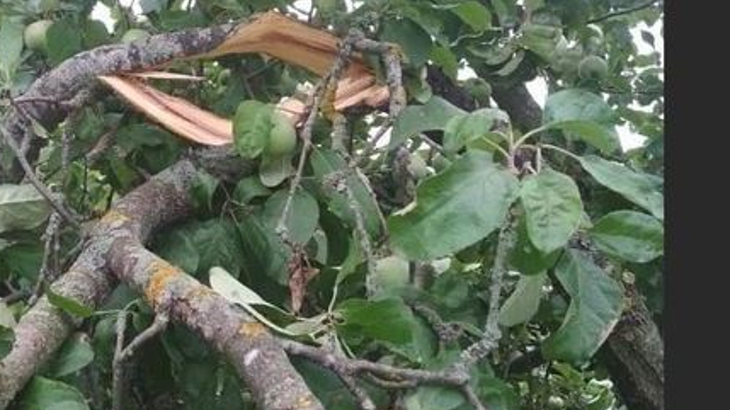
For my lab report, what is the width of the green leaf at [455, 208]? Tell me briefly. -> 58 mm, roughly.
How long do you think the green leaf at [455, 208] is? Tell me briefly. -> I'd put the green leaf at [455, 208] at 102 mm.
